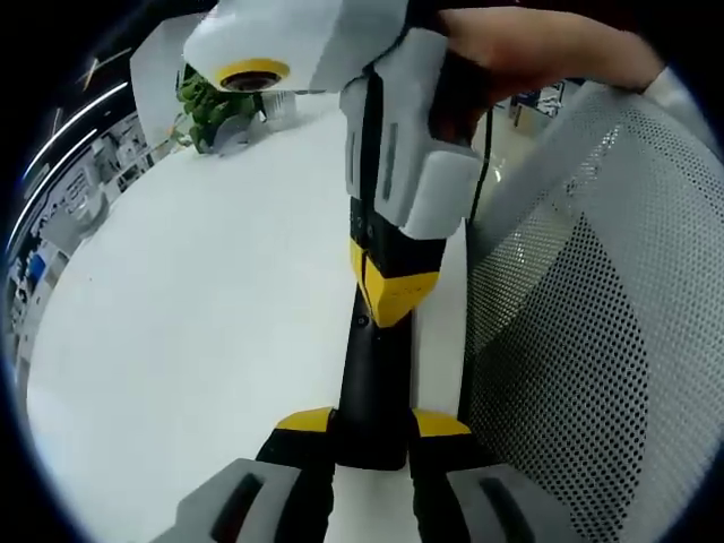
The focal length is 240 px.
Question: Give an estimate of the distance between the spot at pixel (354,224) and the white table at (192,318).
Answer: Approximately 15.9 cm.

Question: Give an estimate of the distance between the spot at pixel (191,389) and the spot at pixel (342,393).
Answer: Approximately 11.5 cm.

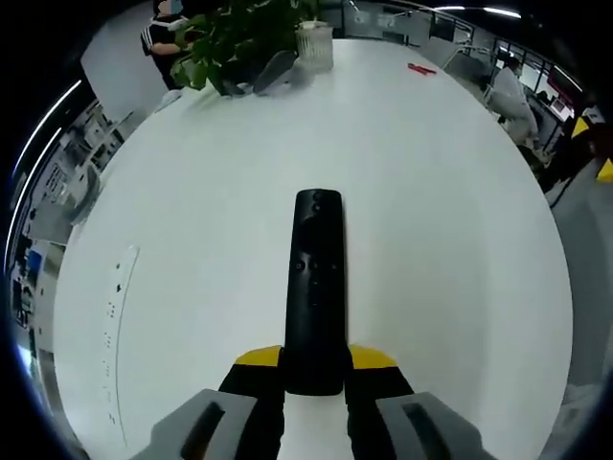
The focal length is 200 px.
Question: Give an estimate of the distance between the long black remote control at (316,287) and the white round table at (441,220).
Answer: Approximately 13.1 cm.

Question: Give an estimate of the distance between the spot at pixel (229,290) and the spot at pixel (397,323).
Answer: Approximately 13.3 cm.

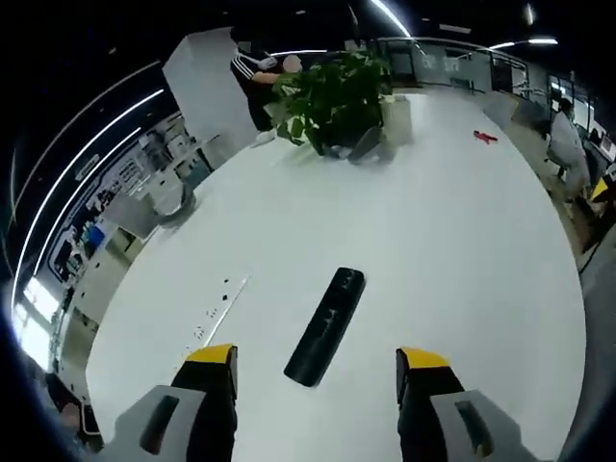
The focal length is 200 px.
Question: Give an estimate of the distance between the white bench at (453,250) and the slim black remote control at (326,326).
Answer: Approximately 19.9 cm.

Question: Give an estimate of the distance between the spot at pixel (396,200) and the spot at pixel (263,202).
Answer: Approximately 28.7 cm.

